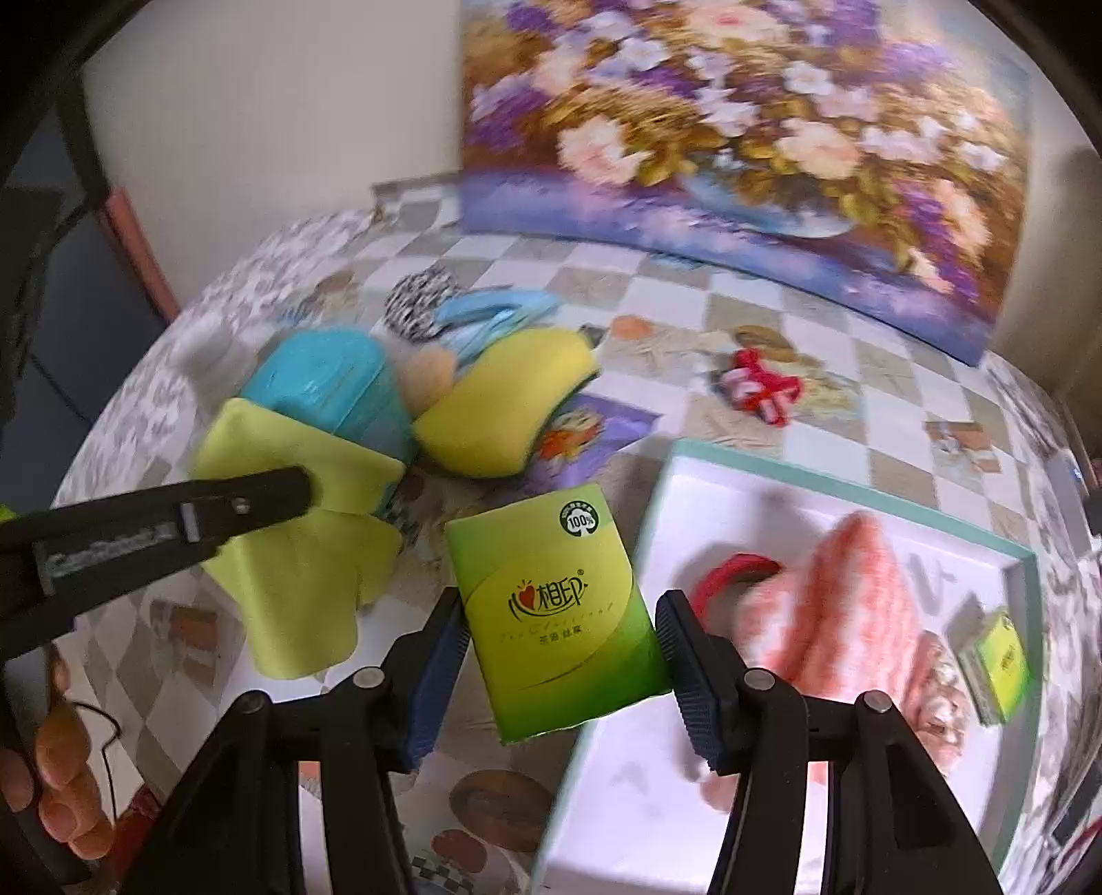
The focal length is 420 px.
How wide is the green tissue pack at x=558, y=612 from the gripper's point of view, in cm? Best guess: 4.5 cm.
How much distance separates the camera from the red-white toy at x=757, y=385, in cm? Looks like 23.5 cm.
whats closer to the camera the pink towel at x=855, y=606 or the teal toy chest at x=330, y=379 The pink towel is nearer the lens.
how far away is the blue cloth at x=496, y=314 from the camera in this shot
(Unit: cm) It's about 23.7 cm away.
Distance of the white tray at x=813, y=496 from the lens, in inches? Its depth is about 7.9 in.
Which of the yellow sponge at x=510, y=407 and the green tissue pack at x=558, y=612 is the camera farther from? The yellow sponge, by depth.
